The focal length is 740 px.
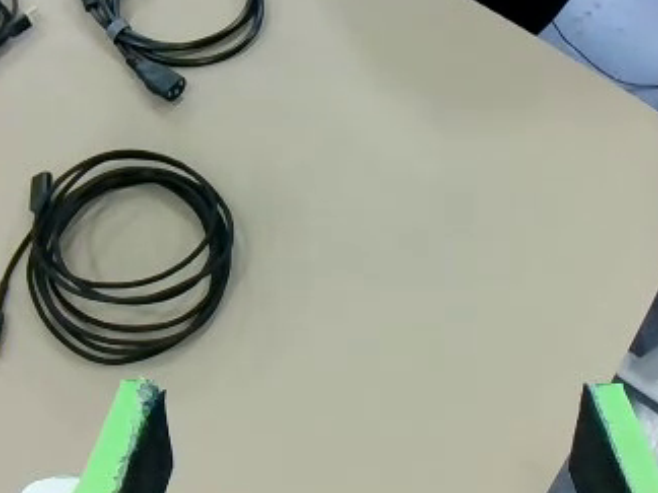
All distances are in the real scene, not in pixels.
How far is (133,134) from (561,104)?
36.3 centimetres

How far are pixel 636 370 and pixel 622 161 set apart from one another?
86.6 centimetres

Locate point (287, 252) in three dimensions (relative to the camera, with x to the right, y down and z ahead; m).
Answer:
(-0.030, 0.005, 0.536)

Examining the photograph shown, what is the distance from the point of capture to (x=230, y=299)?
51.9 centimetres

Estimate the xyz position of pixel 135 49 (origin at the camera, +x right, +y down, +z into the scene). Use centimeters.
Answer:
(-16.8, -16.8, 60.5)

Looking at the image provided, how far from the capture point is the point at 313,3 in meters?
0.644

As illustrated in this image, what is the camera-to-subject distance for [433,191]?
1.855 ft

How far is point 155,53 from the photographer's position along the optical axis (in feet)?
1.994

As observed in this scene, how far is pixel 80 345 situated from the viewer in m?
0.495

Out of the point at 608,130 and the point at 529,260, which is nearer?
the point at 529,260

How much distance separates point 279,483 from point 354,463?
0.051 metres

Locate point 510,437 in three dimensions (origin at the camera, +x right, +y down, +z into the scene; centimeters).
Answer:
(12.4, 13.2, 48.5)

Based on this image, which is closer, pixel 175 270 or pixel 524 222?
pixel 175 270

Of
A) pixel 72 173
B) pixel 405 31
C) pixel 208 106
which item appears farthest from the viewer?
pixel 405 31

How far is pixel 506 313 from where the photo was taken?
20.64 inches

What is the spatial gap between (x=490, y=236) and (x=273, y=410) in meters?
0.209

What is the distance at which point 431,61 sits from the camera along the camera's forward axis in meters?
0.621

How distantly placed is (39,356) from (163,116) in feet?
0.709

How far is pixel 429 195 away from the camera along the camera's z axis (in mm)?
563

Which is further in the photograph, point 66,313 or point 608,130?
point 608,130

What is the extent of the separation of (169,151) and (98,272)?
11.4 cm

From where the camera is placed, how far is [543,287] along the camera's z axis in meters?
0.536

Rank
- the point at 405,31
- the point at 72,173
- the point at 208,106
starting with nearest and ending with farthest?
the point at 72,173 < the point at 208,106 < the point at 405,31
